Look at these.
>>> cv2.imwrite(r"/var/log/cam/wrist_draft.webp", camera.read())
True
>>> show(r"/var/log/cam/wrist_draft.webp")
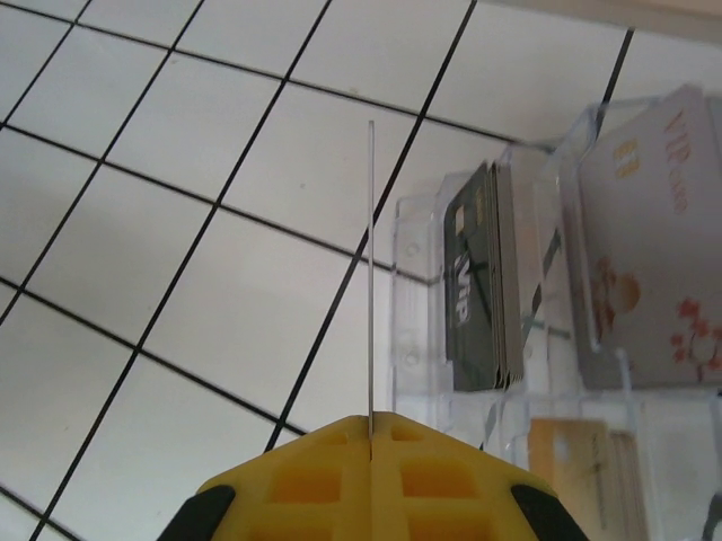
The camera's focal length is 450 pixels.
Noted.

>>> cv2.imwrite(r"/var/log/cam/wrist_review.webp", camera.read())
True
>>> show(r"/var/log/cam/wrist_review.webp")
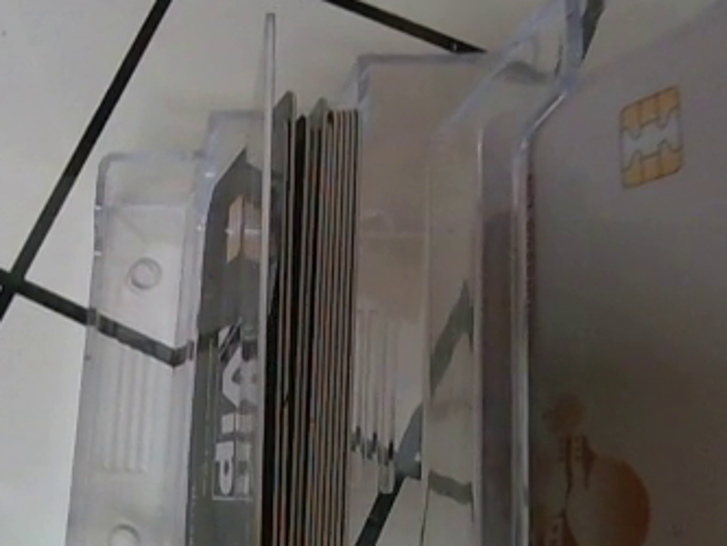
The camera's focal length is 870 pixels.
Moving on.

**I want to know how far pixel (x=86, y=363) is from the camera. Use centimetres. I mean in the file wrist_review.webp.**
Around 19.3 centimetres.

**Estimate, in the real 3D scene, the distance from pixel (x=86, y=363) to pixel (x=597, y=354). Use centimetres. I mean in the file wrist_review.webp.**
Around 12.4 centimetres.

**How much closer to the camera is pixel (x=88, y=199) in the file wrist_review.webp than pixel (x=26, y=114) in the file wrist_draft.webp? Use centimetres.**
13.2 centimetres.

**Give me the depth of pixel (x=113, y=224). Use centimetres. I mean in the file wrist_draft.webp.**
Around 29.3 centimetres.

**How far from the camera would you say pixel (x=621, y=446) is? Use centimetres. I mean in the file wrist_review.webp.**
Around 10.7 centimetres.

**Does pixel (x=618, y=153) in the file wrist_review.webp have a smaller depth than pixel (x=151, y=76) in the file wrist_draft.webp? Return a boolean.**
True

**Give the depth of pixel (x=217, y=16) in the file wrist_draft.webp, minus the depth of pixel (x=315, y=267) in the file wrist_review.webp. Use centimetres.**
22.1 centimetres.

